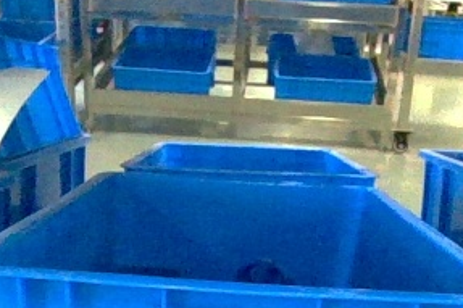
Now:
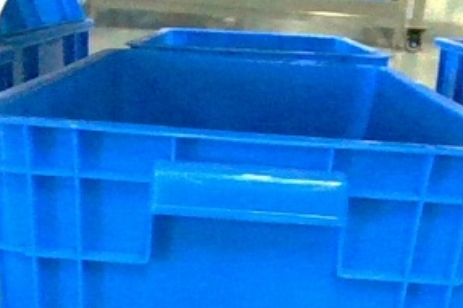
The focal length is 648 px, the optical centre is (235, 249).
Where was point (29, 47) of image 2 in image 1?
[27, 168]
